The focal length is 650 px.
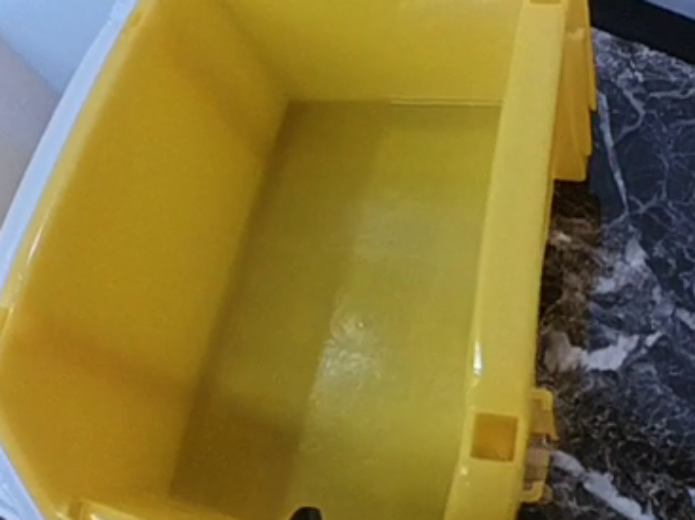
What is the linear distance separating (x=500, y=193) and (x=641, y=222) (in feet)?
0.302

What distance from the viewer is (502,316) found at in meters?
0.096

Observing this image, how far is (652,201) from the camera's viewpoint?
0.577ft

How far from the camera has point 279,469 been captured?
0.594 feet

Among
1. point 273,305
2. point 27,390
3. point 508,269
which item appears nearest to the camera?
point 508,269

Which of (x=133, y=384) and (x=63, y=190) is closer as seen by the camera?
(x=63, y=190)

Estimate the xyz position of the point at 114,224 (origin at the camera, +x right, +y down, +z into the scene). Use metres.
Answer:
(-0.061, -0.009, 0.163)

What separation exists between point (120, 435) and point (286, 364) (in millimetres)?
54

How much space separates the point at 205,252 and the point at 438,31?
9.5 cm

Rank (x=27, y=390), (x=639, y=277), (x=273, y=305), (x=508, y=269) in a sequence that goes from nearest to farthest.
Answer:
(x=508, y=269), (x=27, y=390), (x=639, y=277), (x=273, y=305)

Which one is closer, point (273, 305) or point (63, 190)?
point (63, 190)

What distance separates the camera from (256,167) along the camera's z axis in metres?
0.214

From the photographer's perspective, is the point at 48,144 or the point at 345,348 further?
the point at 345,348

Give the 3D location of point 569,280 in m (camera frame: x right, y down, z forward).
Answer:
(0.063, 0.006, 0.177)

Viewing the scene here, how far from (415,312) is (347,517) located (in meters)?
0.061

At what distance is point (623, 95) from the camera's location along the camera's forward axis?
19.2 cm

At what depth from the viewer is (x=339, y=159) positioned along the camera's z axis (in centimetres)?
21.2

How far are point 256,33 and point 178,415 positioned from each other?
121 millimetres

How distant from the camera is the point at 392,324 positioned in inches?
7.33

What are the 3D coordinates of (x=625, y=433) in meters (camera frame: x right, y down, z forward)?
(0.071, 0.047, 0.155)

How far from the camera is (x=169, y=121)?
17.6 cm

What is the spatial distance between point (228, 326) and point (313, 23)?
9.7cm

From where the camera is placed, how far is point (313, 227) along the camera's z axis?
20.6 centimetres
